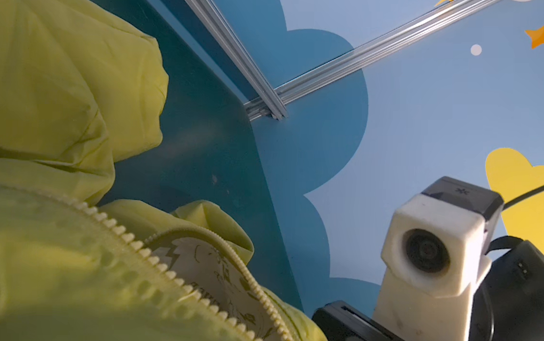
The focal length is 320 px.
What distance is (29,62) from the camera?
0.23m

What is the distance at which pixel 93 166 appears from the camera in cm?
25.6

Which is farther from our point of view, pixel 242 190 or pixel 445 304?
pixel 242 190

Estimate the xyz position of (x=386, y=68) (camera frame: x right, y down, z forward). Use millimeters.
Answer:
(289, -230, 819)

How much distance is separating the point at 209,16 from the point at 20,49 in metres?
0.37

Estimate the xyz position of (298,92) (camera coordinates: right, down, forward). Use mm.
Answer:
(74, -179, 862)

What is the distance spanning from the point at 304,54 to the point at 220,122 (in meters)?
0.27

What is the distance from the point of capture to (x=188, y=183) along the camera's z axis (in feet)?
1.52

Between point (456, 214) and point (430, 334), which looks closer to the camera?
point (456, 214)

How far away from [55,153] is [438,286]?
0.841 feet

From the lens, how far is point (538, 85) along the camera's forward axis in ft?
2.30

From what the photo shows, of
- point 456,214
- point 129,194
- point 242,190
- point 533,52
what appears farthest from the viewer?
point 533,52

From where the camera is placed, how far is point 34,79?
0.23 m

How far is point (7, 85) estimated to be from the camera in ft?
0.71

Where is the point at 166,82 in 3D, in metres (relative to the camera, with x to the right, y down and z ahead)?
(-0.103, -0.079, 0.355)

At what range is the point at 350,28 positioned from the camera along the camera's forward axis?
29.67 inches

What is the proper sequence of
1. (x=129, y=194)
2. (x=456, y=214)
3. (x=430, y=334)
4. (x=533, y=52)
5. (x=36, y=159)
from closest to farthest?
(x=456, y=214) < (x=430, y=334) < (x=36, y=159) < (x=129, y=194) < (x=533, y=52)

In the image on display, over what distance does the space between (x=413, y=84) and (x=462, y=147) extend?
7.28 inches

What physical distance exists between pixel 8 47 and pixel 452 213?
0.838ft

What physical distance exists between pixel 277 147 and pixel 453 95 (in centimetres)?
44.8

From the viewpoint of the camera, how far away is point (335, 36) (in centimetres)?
76.1

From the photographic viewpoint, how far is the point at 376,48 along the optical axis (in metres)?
0.81

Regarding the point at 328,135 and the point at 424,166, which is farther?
the point at 328,135
